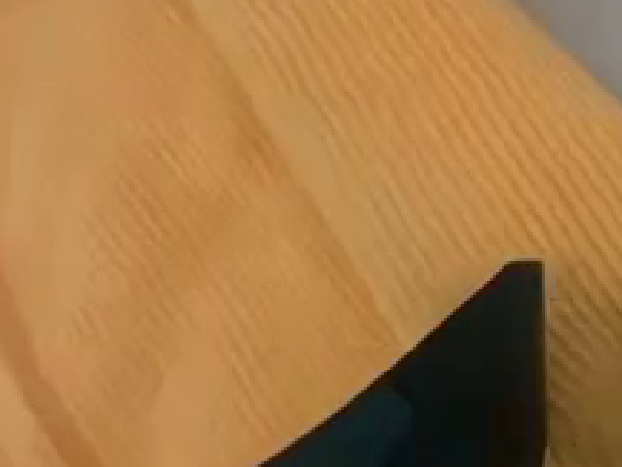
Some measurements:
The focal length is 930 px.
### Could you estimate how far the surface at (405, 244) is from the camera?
About 123 millimetres.

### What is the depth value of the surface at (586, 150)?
About 115 millimetres.

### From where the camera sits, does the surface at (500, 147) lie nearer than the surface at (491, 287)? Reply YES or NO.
NO.

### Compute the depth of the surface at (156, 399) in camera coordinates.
About 155 millimetres.

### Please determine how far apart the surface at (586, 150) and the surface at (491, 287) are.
About 30 millimetres.

